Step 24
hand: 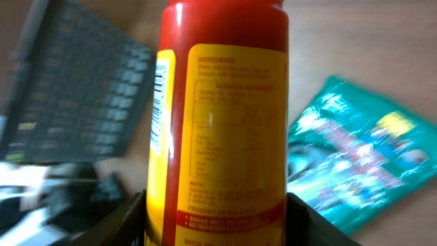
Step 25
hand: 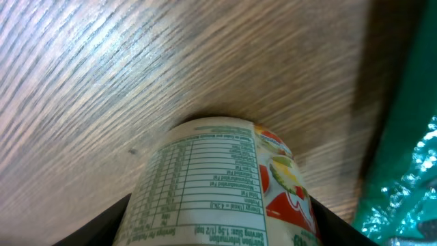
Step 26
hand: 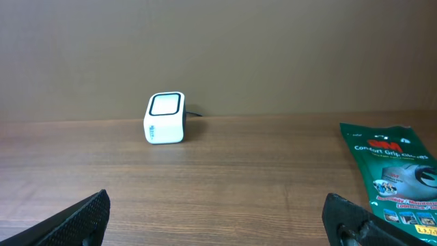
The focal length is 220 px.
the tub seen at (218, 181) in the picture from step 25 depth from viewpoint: 6.4 cm.
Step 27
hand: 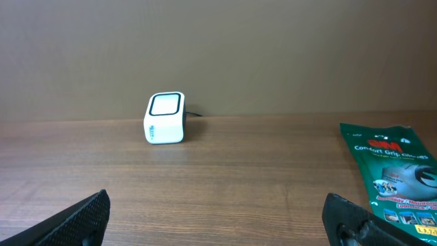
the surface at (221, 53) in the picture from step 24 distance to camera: 6.3 cm.
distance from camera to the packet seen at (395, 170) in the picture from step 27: 36.7 cm.
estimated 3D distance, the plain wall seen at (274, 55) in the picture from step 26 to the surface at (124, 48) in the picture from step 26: 38.8 cm.
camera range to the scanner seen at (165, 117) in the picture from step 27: 50.3 cm.
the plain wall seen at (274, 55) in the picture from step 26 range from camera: 55.3 cm.
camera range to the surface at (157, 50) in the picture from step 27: 57.5 cm.
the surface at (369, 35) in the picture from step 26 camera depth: 51.2 cm.
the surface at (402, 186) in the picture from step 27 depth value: 33.3 cm.
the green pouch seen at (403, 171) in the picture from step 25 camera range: 8.1 cm.
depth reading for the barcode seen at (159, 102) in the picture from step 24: 7.2 cm.
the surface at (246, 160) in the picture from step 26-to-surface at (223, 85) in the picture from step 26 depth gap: 16.1 cm.
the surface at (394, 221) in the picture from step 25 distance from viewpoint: 9.6 cm.
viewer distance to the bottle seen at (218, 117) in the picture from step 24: 6.3 cm.
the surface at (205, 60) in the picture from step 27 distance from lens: 57.5 cm.
